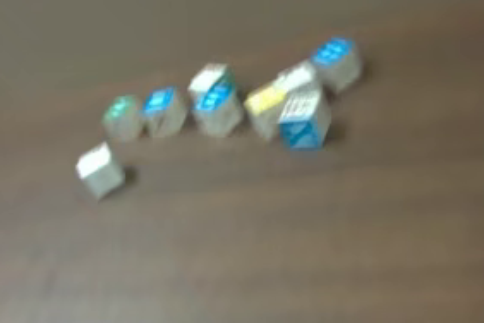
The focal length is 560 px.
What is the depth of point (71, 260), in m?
0.469
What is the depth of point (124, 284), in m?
0.422
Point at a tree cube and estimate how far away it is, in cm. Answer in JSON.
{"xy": [306, 114], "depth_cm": 44.2}
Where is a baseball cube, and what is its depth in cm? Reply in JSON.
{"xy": [218, 112], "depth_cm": 50.7}
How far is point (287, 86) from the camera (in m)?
0.483
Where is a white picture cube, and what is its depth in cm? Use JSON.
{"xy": [100, 172], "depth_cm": 50.9}
